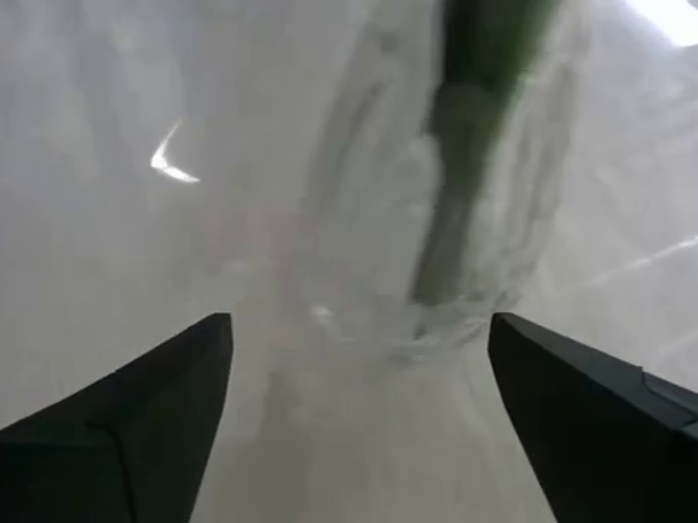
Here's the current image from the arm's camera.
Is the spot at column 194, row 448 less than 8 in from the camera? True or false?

true

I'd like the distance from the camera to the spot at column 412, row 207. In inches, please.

7.0 in.

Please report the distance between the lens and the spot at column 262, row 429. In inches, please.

5.8 in, roughly.

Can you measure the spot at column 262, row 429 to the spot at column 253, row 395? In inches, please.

Estimated: 0.4 in.

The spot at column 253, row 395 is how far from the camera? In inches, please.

Approximately 6.0 in.

